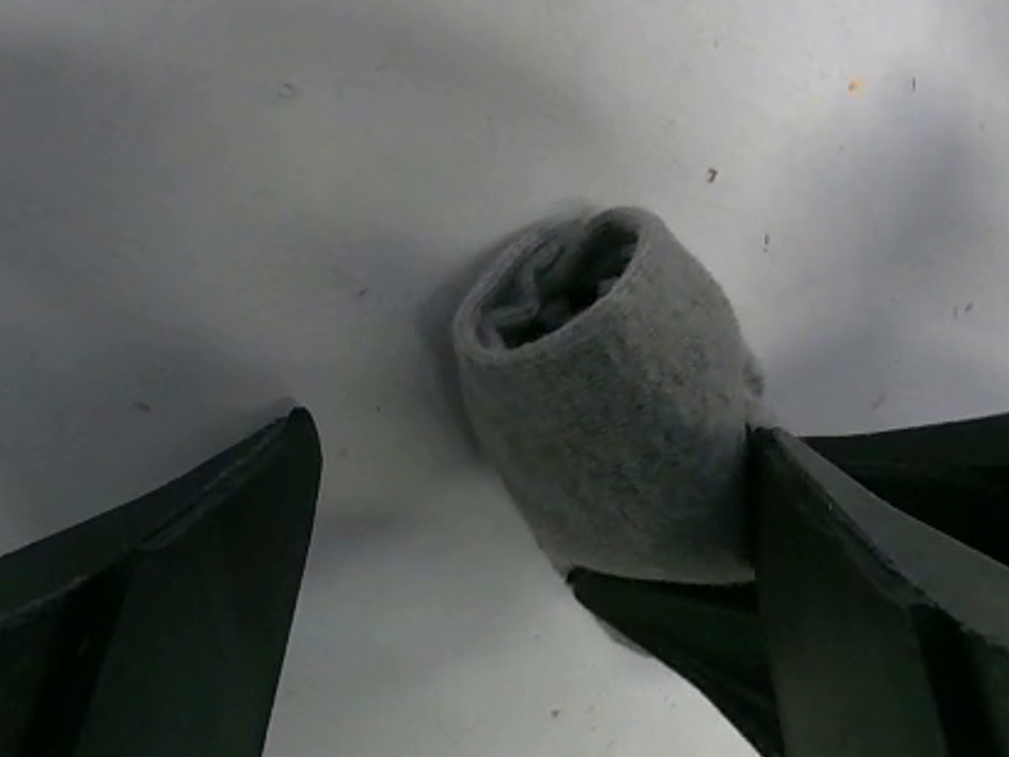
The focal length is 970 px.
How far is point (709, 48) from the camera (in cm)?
17.7
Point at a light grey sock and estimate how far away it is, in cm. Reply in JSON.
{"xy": [613, 385], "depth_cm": 13.2}
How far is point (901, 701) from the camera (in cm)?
8.0
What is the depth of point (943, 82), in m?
0.227
